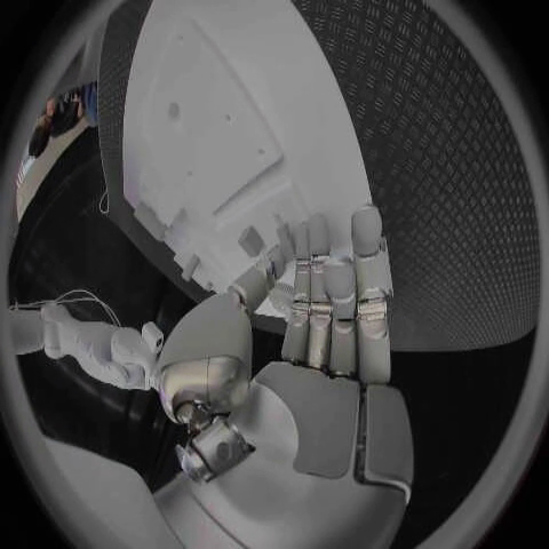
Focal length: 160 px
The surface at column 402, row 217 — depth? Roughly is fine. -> Approximately 96 mm.
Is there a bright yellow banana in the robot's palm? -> No, there is no banana in the robot's palm.
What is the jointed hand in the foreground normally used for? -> It is normally used for grasping and handling objects.
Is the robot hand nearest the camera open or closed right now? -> The hand is open, with its fingers extended.
